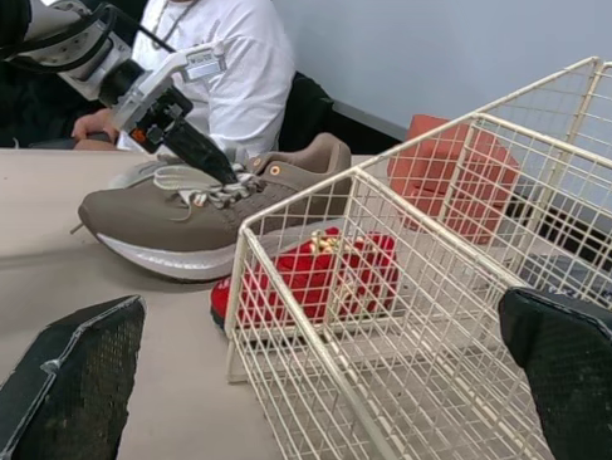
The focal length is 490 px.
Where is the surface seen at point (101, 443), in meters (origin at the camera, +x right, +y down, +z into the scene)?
(-0.032, 0.034, 0.074)

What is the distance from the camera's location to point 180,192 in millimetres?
389

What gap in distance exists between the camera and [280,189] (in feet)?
1.412

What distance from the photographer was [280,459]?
261 mm

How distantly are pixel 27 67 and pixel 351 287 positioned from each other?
0.283m

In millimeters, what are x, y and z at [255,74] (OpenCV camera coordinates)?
(-90, -271, 869)

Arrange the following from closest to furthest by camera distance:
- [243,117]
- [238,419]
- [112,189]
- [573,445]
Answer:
[573,445] < [238,419] < [112,189] < [243,117]

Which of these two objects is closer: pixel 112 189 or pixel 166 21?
pixel 112 189

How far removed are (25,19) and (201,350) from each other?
24.5cm

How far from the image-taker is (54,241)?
0.421 m

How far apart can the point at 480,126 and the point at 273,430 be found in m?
0.215

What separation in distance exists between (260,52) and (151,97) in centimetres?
52.9

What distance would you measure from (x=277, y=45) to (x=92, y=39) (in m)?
0.567

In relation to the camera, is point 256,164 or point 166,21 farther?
point 166,21

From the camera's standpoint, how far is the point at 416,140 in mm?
299

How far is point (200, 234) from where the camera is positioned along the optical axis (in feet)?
1.257

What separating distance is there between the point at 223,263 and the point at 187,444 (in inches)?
6.46

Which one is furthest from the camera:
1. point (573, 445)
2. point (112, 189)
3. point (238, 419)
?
point (112, 189)

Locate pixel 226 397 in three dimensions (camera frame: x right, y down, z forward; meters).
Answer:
(-0.049, 0.104, 0.295)

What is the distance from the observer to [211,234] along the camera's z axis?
15.25 inches

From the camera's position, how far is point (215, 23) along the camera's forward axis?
34.48 inches

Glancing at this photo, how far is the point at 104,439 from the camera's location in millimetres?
76

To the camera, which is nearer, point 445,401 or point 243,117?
point 445,401
